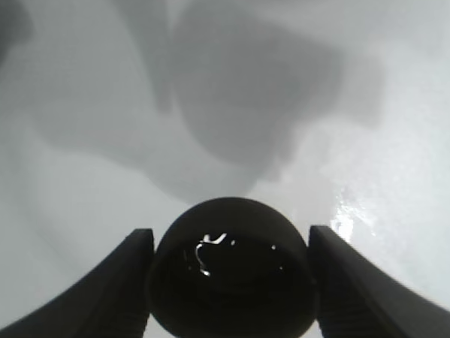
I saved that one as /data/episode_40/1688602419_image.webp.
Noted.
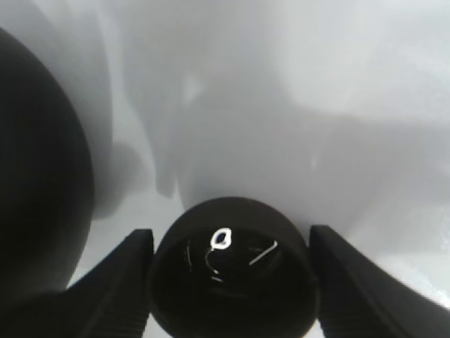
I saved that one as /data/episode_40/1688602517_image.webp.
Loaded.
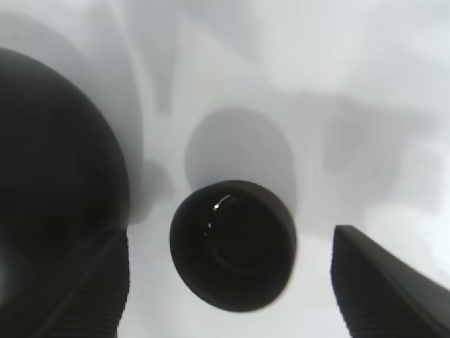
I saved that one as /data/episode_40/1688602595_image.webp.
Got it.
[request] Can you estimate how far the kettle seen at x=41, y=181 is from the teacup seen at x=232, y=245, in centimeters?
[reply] about 8.6 centimeters
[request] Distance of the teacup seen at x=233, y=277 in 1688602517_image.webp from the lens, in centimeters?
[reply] about 15.2 centimeters
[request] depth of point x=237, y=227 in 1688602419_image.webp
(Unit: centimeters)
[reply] about 12.6 centimeters
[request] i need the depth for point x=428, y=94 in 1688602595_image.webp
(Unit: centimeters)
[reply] about 14.9 centimeters
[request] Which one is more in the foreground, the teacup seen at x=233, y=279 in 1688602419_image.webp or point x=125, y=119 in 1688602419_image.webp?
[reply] the teacup seen at x=233, y=279 in 1688602419_image.webp
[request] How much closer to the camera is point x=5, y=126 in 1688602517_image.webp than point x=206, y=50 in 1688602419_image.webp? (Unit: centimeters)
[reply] 3.9 centimeters
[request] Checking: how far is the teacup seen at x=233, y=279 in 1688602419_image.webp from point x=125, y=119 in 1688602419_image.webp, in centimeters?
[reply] about 8.8 centimeters
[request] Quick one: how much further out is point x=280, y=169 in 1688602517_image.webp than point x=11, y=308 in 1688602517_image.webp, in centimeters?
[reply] about 2.9 centimeters
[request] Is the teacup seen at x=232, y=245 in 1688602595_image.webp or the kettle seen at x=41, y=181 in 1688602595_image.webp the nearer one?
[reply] the kettle
